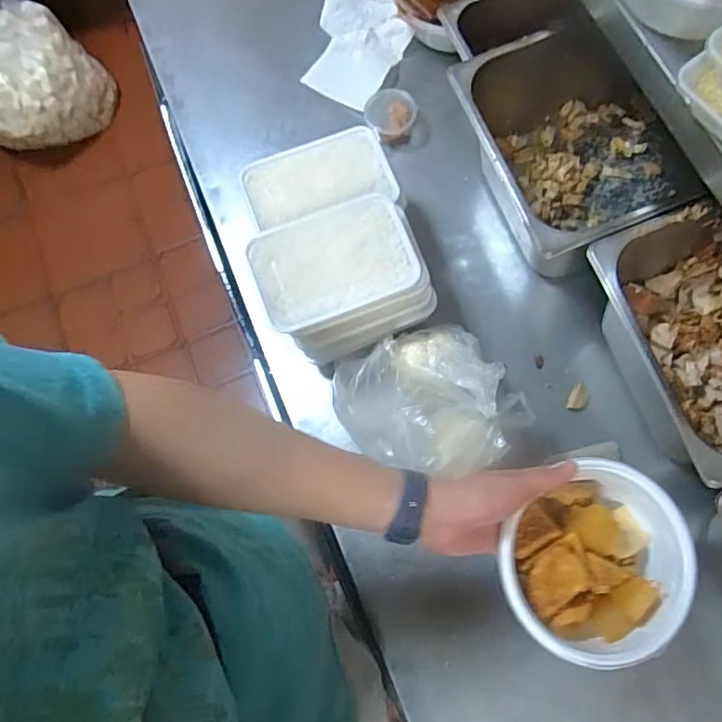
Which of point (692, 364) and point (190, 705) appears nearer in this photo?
point (190, 705)

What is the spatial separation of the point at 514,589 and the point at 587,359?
326 mm

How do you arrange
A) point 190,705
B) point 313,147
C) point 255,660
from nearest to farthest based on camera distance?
1. point 190,705
2. point 255,660
3. point 313,147

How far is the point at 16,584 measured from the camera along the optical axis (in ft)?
0.886

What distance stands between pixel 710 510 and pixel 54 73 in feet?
6.793

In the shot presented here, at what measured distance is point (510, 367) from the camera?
2.280 feet

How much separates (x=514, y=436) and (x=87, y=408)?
367 millimetres

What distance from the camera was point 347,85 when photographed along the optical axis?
860 millimetres

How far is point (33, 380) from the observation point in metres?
0.354

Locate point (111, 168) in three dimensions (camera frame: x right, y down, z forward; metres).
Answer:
(-0.796, -0.625, 2.065)

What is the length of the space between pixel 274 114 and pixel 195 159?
0.130 m

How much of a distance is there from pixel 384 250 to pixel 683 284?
14.00 inches

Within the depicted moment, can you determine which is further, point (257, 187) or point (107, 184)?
point (107, 184)

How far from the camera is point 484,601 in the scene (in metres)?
0.617

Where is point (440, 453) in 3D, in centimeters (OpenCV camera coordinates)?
(8.2, 9.4, 55.9)

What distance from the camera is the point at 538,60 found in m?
0.690

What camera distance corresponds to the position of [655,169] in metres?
0.734

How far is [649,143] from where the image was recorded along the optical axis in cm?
73.8

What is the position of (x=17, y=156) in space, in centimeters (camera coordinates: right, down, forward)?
(-108.0, -64.9, 207.1)

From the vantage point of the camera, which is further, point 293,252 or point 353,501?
point 293,252

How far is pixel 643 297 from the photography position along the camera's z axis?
60.9cm

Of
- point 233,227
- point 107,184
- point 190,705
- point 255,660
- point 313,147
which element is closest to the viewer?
point 190,705

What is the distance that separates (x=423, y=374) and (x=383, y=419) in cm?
9.3
